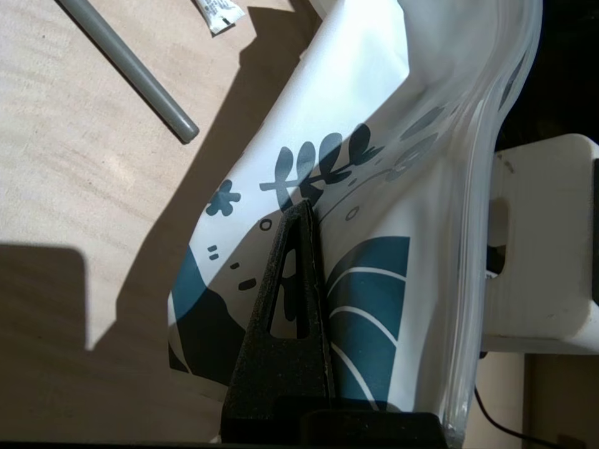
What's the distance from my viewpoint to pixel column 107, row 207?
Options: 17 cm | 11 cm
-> 17 cm
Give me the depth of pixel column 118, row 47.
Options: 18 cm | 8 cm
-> 18 cm
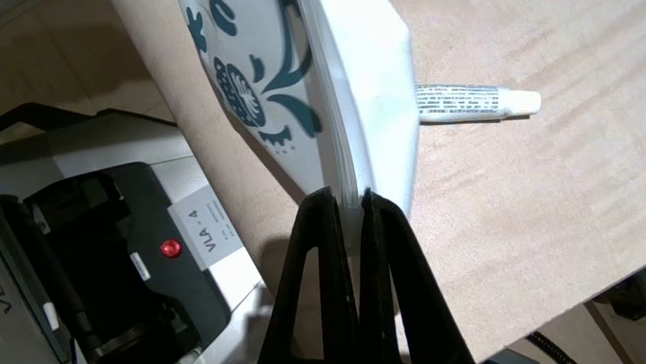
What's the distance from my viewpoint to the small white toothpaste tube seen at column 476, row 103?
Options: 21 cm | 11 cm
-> 21 cm
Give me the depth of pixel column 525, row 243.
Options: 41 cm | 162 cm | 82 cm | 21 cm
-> 21 cm
